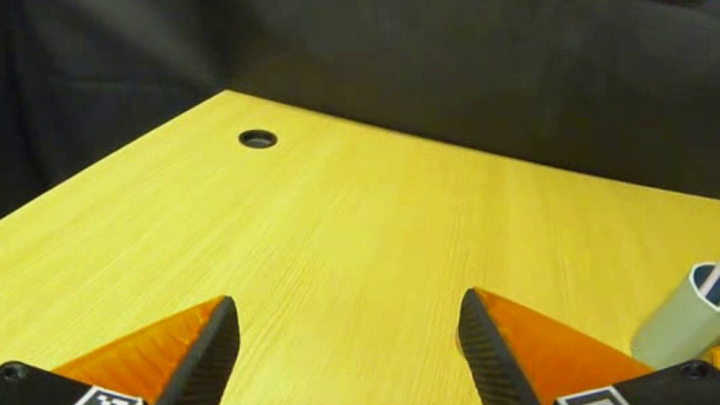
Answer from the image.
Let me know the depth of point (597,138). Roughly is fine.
Around 0.58 m
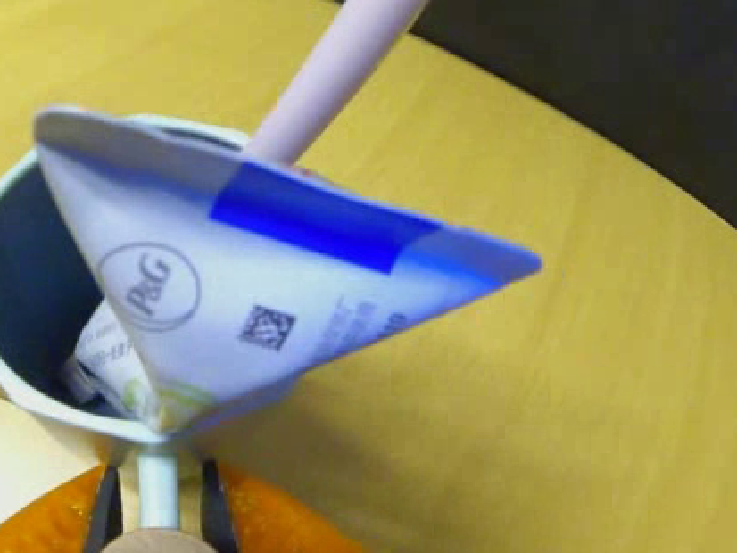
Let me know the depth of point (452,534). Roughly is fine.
Around 0.19 m
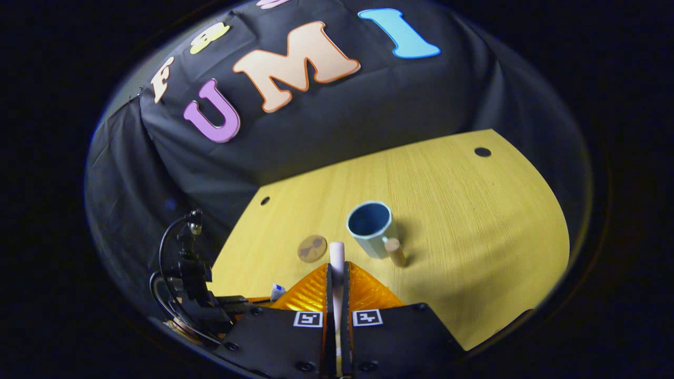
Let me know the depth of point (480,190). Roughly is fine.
Around 0.28 m
